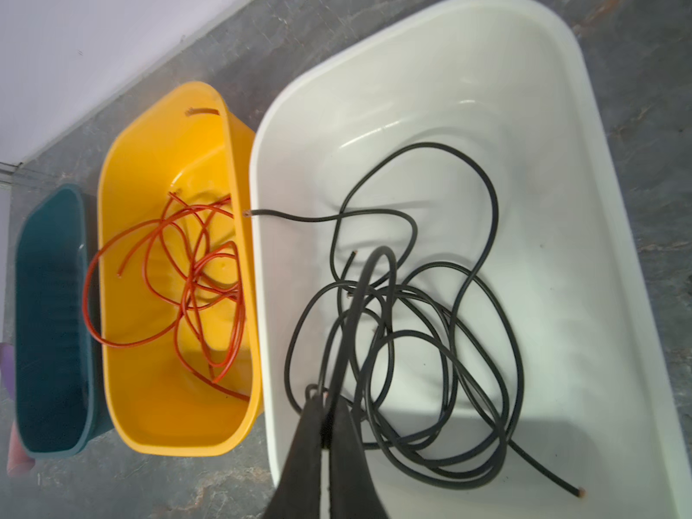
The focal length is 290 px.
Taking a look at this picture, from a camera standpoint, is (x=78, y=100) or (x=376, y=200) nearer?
(x=376, y=200)

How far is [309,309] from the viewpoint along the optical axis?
20.0 centimetres

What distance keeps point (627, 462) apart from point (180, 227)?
1.115 ft

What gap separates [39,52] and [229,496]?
0.52m

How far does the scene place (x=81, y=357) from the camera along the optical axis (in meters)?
0.34

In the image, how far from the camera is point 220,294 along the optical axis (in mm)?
258

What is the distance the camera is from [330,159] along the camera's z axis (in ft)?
0.70

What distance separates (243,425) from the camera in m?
0.17

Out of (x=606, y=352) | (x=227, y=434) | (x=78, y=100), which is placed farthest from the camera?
(x=78, y=100)

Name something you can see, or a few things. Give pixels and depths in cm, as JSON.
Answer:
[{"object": "yellow bin", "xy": [172, 427], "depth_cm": 21.8}, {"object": "white bin", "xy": [577, 225], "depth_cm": 13.2}]

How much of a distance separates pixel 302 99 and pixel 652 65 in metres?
0.18

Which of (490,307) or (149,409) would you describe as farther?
(149,409)

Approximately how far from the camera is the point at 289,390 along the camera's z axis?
0.17 metres

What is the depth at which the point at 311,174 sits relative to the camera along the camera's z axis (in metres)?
0.21

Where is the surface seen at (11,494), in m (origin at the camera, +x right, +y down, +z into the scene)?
(-0.518, 0.340, 0.421)

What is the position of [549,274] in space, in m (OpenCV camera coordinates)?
(0.107, 0.007, 0.164)

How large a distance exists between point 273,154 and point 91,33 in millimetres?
346

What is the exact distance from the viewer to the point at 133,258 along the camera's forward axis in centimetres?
25.8
